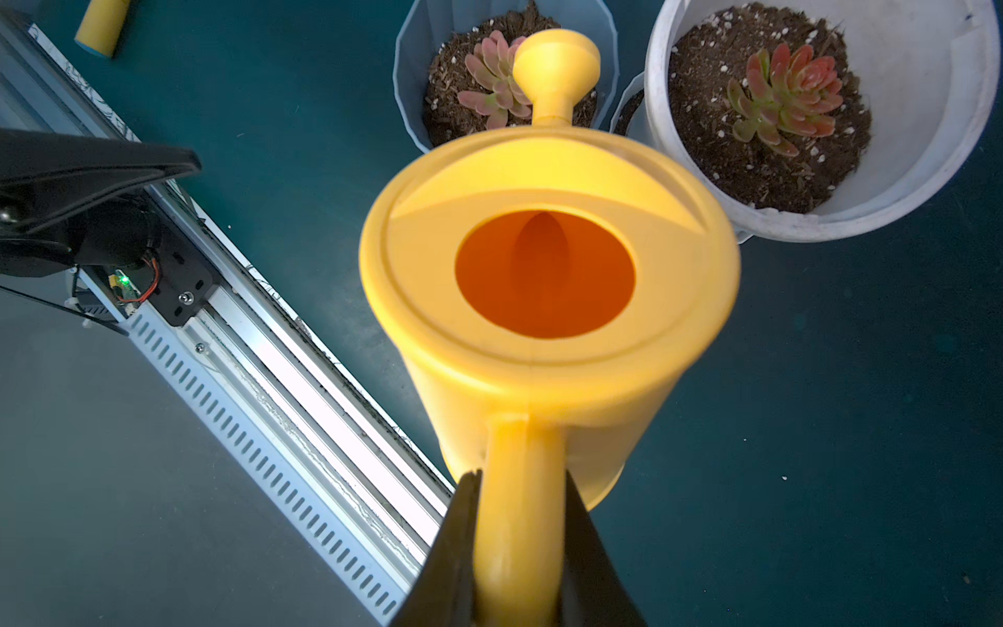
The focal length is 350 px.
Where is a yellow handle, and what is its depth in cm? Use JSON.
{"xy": [520, 510], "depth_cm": 6.1}
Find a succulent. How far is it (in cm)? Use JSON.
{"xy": [795, 85], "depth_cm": 20.4}
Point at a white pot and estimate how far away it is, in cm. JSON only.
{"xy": [910, 31], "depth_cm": 20.0}
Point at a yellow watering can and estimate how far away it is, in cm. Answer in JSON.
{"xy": [541, 364], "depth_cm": 6.7}
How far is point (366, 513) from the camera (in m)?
0.355
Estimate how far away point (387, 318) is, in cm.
7.2
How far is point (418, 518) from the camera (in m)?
0.352
